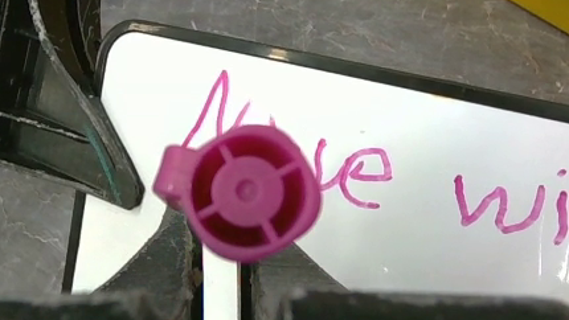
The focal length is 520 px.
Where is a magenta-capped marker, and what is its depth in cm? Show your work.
Location: (246, 192)
Edges: (204, 146), (294, 241)
Size in the image = √((294 - 204)² + (241 - 146)²) = 131 px
Actual size ≈ 1.7 cm
Depth = focal length × actual size / size in the image = 520 × 1.7 / 131 = 6.7 cm
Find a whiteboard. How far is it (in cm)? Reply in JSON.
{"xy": [451, 195], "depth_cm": 18.2}
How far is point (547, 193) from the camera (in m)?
0.170
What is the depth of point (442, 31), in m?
0.373
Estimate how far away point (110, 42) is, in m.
0.243
